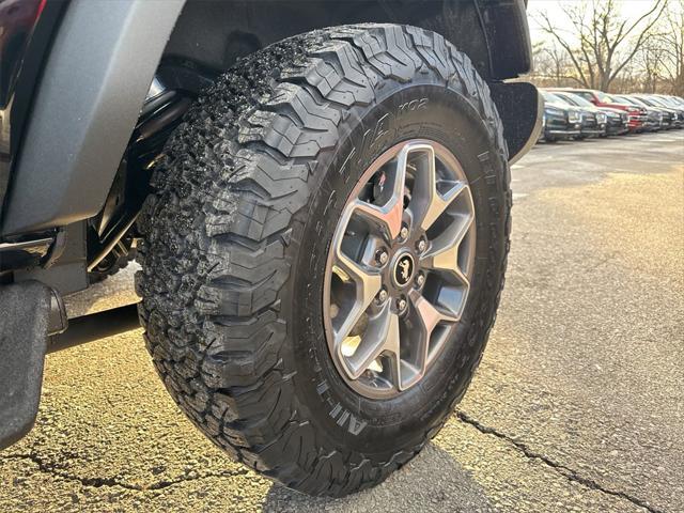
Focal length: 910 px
Input: What's the range from the camera to the spot at pixel (413,440)? Answer in a sentence.
Output: Measured from the camera, the spot at pixel (413,440) is 1.72 m away.
Input: Determine whether the off-road tire or the alloy wheel at (400,268) is closer to the camera. Answer in a sentence.
Output: Of the alloy wheel at (400,268) and the off-road tire, the one nearer the lens is the off-road tire.
Input: What depth does the camera see the wheel rim lip at? Answer in a sentence.
Output: In this image, the depth of the wheel rim lip is roughly 1.52 m.
Input: Can you tell how far the spot at pixel (392,410) is from the camera? Answer in a sentence.
Output: Seen from the camera, the spot at pixel (392,410) lies at a depth of 1.68 m.
Input: Tell me the distance from the viewpoint to the spot at pixel (175,218). Answer in a sentence.
Output: In camera coordinates, the spot at pixel (175,218) has a depth of 1.43 m.
